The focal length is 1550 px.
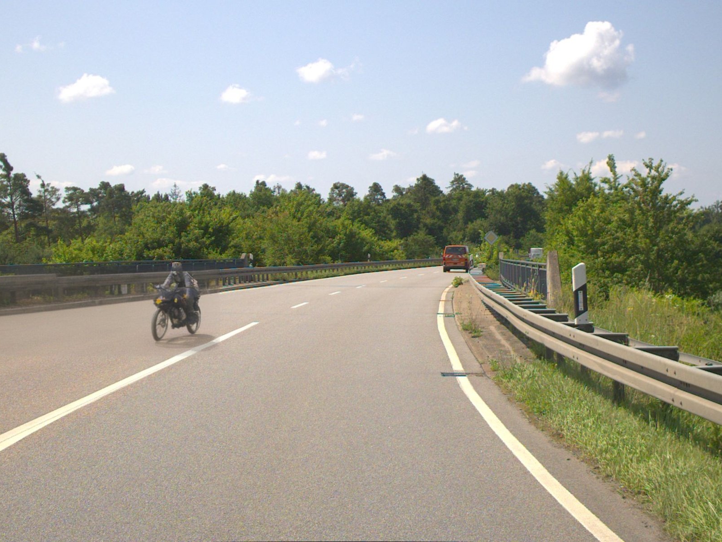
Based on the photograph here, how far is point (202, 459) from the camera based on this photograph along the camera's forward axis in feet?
36.5

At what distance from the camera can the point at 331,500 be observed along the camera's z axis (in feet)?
30.9

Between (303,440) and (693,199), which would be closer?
(303,440)

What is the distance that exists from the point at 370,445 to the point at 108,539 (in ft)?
13.5

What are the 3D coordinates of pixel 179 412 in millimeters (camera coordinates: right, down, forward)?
(-1660, 1284, 14121)

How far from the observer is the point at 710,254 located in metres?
70.6

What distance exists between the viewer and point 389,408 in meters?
14.7

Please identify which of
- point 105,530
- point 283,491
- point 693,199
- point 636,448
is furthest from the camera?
point 693,199

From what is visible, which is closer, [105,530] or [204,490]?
[105,530]

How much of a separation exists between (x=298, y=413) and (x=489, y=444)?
2664 millimetres

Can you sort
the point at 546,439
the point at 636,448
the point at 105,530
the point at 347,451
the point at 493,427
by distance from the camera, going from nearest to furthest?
the point at 105,530 → the point at 636,448 → the point at 347,451 → the point at 546,439 → the point at 493,427

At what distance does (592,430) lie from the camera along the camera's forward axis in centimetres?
1210

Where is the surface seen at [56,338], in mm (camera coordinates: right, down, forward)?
(-5019, 1101, 25419)

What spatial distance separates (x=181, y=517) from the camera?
28.6ft

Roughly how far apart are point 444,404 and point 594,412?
8.08 ft

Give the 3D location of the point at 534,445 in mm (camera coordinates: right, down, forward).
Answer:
(1375, 1368, 12248)

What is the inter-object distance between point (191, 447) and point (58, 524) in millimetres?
3325

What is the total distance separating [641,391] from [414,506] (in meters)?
2.95

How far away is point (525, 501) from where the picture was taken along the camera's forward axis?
938cm

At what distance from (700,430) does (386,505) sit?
2.99 metres

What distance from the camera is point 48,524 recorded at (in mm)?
8492

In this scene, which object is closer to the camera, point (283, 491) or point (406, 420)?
point (283, 491)

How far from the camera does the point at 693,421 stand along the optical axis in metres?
11.7
